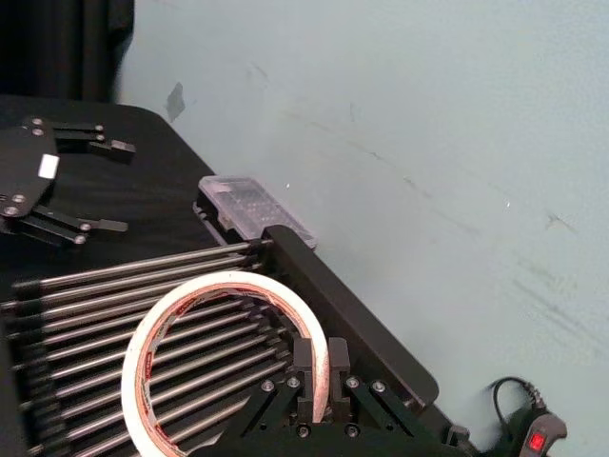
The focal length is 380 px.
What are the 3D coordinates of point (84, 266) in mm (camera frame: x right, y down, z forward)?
(-226, 33, 378)

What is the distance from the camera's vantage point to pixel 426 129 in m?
0.353

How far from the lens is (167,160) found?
61.7 centimetres

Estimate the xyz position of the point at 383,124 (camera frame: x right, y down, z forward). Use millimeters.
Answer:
(80, -114, 387)

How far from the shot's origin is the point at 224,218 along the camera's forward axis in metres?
0.463

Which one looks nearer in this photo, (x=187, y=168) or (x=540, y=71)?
(x=540, y=71)

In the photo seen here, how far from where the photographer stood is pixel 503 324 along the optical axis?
1.053 feet

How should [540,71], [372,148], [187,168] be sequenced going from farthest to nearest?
[187,168], [372,148], [540,71]

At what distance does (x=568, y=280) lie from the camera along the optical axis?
0.282m

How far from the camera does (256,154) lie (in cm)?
55.4

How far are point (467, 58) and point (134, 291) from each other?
1.133 feet

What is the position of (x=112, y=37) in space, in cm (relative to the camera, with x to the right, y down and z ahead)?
(-46.3, -46.9, 88.5)

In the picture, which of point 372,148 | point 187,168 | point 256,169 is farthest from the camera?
point 187,168

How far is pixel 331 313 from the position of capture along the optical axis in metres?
0.321

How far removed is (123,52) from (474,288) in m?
0.952

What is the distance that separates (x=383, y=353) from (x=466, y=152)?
0.613 feet

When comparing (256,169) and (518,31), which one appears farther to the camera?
(256,169)

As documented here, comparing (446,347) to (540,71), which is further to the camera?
(446,347)

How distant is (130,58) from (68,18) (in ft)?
0.437

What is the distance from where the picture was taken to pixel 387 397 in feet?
0.476

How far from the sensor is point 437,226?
1.170 feet

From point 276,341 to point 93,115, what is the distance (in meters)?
0.556
